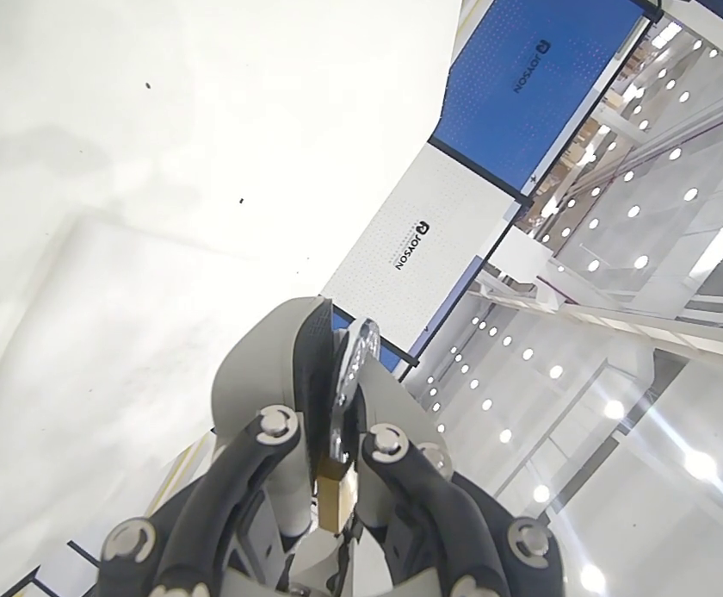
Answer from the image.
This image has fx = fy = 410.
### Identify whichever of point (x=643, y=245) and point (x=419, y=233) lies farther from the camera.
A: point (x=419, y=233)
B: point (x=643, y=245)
B

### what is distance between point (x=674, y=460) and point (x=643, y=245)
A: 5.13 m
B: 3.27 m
B

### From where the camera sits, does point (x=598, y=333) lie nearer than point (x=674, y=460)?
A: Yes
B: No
B

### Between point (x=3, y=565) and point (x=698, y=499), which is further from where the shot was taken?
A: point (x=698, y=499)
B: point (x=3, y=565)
A

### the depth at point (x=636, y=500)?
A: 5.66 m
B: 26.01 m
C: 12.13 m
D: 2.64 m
A

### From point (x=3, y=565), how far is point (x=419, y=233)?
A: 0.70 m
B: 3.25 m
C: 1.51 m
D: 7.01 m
B

